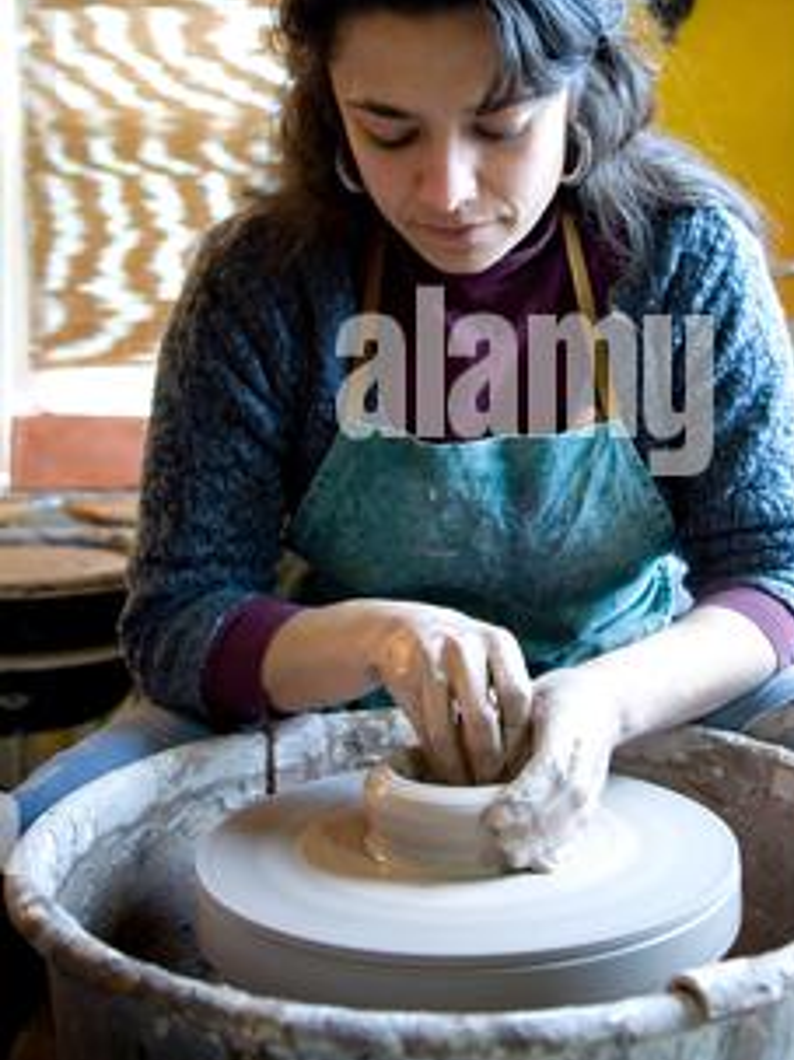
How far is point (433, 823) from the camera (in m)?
0.755
